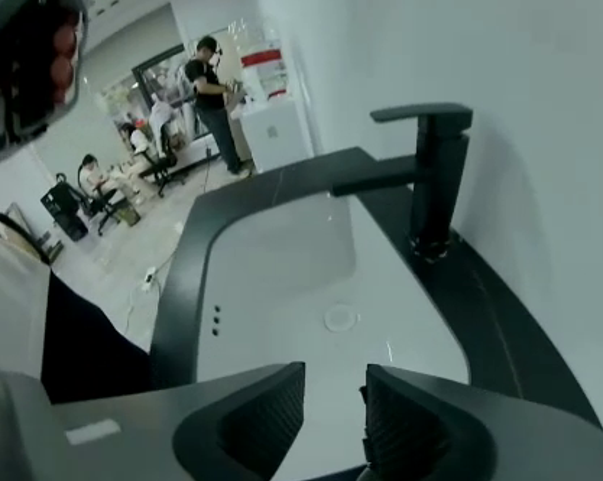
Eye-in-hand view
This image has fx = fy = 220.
Need depth of point (175,158) from the camera. Answer in cm. Number only. 337.4
Depth to the basin @ (302,270), please. Answer in cm. Number only. 40.3
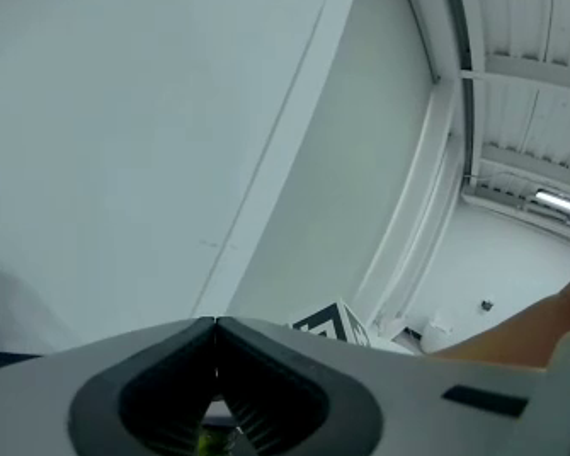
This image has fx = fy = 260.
Need depth of point (51,347) from the camera. Answer in cm. Number only. 29.0
Depth to the wall @ (9,16), please. Answer in cm. Number only. 11.3
